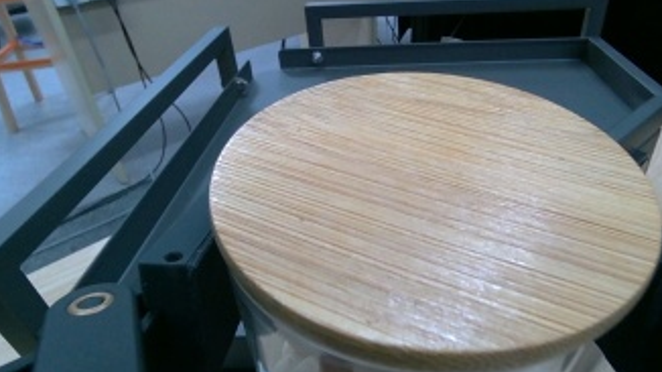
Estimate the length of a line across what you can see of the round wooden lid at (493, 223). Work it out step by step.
Actual size ≈ 6.7 cm
Opposite edges: (214, 223), (660, 223)
Apparent size = 660 - 214 = 446 px
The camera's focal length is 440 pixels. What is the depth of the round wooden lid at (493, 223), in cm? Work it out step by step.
Depth = focal length · actual size / apparent size = 440 · 6.7 / 446 = 6.6 cm
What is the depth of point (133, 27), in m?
1.399
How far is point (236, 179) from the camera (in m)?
0.072
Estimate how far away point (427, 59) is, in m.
0.372
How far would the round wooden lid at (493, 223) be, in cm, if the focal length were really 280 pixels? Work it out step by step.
Depth = focal length · actual size / apparent size = 280 · 6.7 / 446 = 4.2 cm
